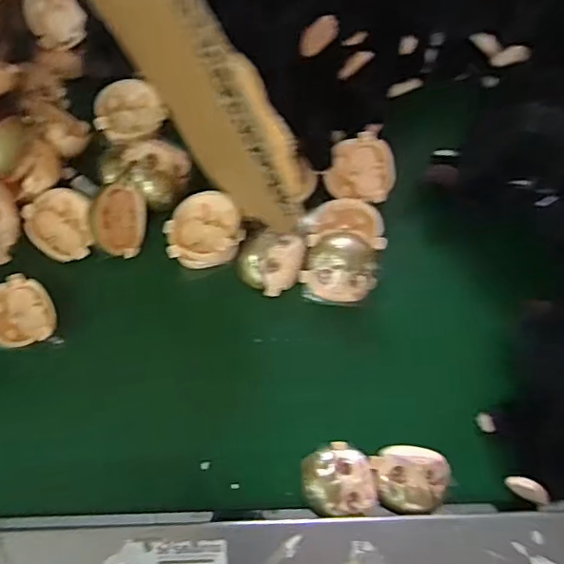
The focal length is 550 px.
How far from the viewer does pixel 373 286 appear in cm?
40.9

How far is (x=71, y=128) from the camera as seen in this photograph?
0.436m

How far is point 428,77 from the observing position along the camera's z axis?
1.650 ft

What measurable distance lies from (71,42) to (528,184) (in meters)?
0.343

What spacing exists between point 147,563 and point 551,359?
0.958 ft

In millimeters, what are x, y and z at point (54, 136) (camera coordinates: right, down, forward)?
(-166, -101, 398)

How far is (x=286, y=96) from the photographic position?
1.380 feet

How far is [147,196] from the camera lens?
40.6 cm

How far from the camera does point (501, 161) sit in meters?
0.422

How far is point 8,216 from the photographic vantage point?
37.2cm

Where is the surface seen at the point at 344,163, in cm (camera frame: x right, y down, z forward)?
(4.2, -8.4, 44.6)

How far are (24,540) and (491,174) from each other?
1.306 ft

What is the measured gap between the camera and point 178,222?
15.53 inches

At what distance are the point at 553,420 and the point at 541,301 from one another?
81 millimetres

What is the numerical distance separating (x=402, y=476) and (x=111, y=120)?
0.339 meters

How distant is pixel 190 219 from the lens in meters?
0.395

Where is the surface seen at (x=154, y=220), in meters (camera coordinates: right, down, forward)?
(-0.099, -0.043, 0.415)
